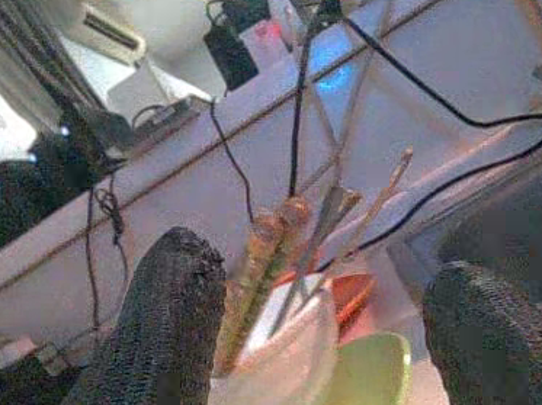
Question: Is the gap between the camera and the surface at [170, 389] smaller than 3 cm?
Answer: No.

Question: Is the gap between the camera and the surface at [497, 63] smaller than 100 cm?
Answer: Yes.

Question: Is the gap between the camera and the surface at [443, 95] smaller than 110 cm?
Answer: Yes.

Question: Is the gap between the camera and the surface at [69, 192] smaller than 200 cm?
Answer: Yes.

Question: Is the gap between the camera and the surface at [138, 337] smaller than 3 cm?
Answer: No.

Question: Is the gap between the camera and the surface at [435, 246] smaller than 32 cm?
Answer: No.

